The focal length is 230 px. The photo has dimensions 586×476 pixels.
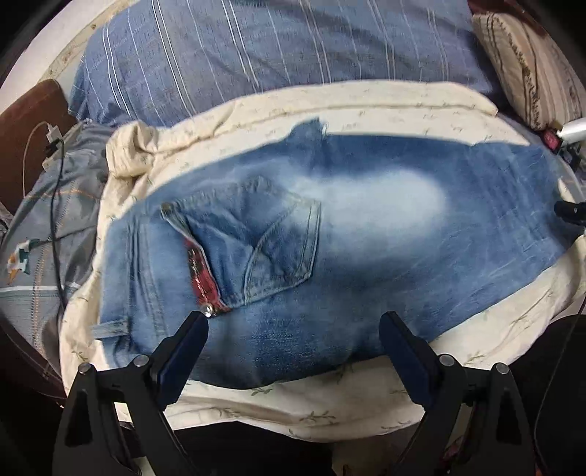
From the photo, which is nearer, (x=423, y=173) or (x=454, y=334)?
(x=454, y=334)

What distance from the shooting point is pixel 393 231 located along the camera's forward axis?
172mm

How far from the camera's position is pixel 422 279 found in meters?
0.15

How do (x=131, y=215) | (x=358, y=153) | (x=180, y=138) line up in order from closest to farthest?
(x=131, y=215) → (x=358, y=153) → (x=180, y=138)

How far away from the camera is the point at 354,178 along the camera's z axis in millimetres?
202

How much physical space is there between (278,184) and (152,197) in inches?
4.90

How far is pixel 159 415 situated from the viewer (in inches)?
1.71

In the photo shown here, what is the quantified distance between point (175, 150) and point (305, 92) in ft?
0.88

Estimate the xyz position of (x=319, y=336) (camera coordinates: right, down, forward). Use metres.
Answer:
(0.016, 0.050, 0.125)

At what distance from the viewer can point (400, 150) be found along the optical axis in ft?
0.67

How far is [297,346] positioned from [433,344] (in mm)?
110

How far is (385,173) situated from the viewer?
20.2 centimetres

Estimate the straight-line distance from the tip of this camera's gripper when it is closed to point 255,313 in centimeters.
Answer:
2.4

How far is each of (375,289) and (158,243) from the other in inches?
6.78

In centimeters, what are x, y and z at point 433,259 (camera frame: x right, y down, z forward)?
(11.4, 0.6, 15.6)

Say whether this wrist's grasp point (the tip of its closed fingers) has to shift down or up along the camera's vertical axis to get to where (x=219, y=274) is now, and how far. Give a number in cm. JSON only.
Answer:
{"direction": "up", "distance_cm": 2.0}

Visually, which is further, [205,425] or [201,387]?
[201,387]

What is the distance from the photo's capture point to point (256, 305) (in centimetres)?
14.0

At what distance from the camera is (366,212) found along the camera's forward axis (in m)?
0.18

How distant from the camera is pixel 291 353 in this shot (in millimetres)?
119

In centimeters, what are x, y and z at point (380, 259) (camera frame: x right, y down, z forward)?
(6.7, 0.6, 16.2)

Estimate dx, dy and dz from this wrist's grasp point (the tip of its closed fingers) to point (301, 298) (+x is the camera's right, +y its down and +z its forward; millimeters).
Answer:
(6, -4, 15)

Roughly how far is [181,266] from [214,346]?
6.4cm

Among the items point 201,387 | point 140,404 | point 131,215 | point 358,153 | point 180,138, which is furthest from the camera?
point 180,138

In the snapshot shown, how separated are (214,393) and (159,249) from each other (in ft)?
0.41

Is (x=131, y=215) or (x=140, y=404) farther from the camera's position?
(x=131, y=215)

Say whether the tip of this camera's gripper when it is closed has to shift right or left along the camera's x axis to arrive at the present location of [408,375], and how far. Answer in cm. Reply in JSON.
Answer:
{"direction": "right", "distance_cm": 4.8}
